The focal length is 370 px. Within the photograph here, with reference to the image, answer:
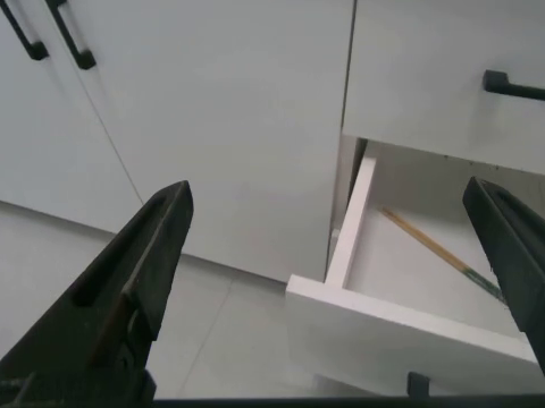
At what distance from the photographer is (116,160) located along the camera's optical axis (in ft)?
2.108

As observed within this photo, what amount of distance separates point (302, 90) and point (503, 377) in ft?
1.133

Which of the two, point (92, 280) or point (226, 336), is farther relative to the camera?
point (226, 336)

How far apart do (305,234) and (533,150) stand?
0.344m

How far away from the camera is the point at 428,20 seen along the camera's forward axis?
0.315 m

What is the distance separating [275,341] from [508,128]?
1.911 ft

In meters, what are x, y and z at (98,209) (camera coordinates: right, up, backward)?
(-0.355, -0.010, -0.790)

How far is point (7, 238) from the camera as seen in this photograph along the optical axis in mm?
979

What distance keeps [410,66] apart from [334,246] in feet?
1.090

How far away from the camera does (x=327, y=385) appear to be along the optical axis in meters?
0.702

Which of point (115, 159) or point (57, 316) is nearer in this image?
point (57, 316)

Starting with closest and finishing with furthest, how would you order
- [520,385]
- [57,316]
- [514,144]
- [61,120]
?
1. [57,316]
2. [520,385]
3. [514,144]
4. [61,120]

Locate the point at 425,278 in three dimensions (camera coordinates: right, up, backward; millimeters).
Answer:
(216, -105, -513)

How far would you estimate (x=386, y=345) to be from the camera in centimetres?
33.7

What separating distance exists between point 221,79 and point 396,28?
0.208m

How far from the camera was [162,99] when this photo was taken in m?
0.504

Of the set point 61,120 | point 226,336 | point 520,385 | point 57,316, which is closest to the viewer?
point 57,316

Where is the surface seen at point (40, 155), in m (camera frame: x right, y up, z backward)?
(-0.424, 0.088, -0.716)

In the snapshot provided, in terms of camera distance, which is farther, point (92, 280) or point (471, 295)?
point (471, 295)

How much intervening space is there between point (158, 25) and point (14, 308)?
29.92 inches

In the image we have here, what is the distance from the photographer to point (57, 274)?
910 mm

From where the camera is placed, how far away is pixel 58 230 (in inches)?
38.77

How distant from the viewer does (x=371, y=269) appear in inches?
20.67
